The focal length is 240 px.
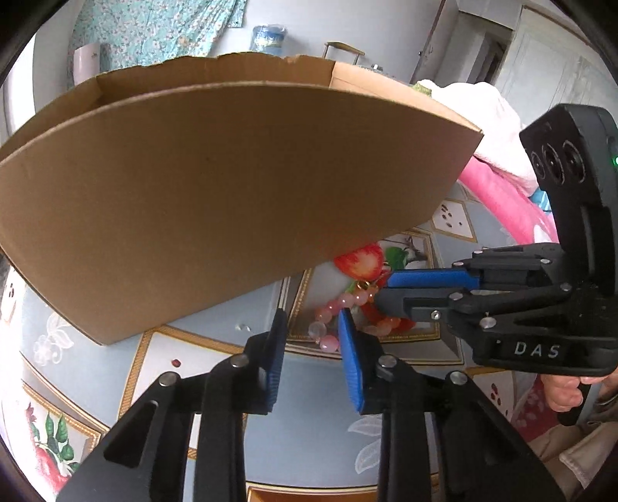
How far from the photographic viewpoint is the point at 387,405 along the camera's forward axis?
6.0 centimetres

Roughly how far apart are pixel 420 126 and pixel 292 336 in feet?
0.42

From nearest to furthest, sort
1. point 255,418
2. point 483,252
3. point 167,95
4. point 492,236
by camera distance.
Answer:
1. point 167,95
2. point 255,418
3. point 483,252
4. point 492,236

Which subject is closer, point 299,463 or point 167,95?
point 167,95

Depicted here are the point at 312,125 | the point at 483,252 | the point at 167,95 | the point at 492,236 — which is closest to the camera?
the point at 167,95

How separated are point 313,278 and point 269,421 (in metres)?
0.09

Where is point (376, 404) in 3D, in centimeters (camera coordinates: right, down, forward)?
(2.1, 4.6, 6.4)

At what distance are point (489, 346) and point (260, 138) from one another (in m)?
0.10

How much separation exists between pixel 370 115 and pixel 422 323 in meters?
0.14

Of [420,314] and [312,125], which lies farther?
[420,314]

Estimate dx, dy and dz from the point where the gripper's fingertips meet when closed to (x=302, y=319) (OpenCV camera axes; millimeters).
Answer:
(-4, 0, 5)

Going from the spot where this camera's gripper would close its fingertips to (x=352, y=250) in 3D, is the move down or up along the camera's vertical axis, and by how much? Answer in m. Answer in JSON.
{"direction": "up", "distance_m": 0.042}

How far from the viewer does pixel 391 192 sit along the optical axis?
0.13 m

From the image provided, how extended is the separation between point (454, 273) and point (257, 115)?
5.19 inches

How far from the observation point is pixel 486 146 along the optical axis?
381 millimetres

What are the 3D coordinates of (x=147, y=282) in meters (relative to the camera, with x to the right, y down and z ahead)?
(-0.066, 0.009, 0.081)

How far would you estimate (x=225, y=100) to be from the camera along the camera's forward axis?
0.150 ft

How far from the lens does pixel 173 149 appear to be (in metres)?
0.05

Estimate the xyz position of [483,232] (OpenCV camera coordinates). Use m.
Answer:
(0.215, -0.034, 0.234)

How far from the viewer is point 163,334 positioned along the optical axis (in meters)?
0.11

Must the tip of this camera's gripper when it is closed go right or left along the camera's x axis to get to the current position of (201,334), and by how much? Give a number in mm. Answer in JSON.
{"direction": "left", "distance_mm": 59}

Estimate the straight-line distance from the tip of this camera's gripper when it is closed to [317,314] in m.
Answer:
0.01

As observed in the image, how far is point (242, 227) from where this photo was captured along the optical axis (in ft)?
0.29

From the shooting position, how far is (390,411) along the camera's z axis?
56 mm

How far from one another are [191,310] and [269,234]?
0.06 meters

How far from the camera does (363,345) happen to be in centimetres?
8.9

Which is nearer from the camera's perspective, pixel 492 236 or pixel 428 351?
pixel 428 351
